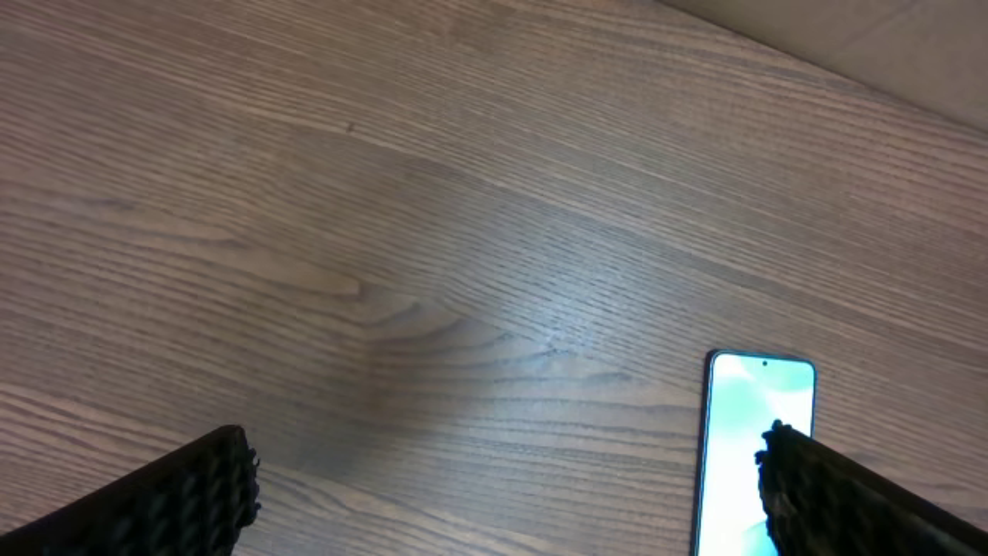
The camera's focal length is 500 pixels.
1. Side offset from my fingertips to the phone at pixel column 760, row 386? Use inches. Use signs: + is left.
-7.0
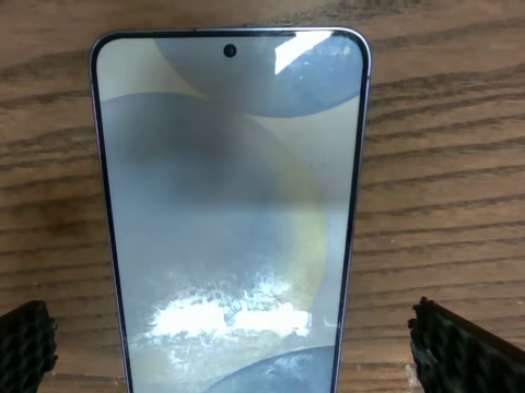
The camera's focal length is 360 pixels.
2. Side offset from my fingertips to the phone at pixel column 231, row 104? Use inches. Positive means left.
-0.1
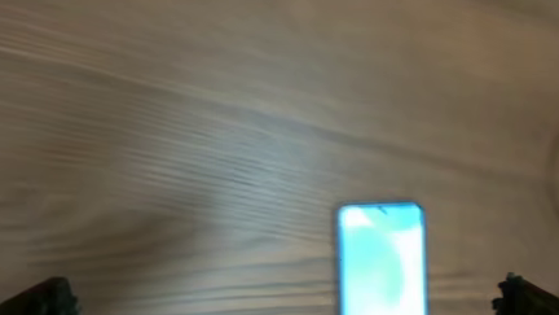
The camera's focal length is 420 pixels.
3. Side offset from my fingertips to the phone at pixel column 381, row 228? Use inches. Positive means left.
-3.3
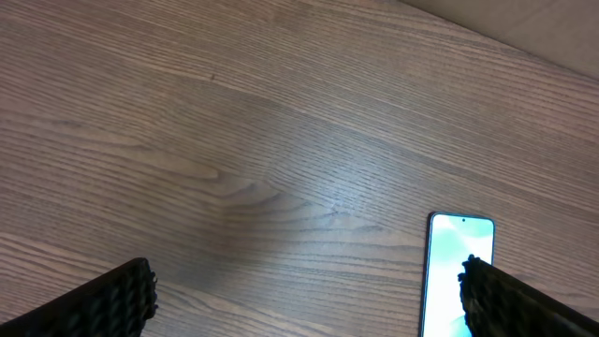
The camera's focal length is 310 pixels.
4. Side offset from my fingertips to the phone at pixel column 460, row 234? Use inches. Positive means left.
-7.0
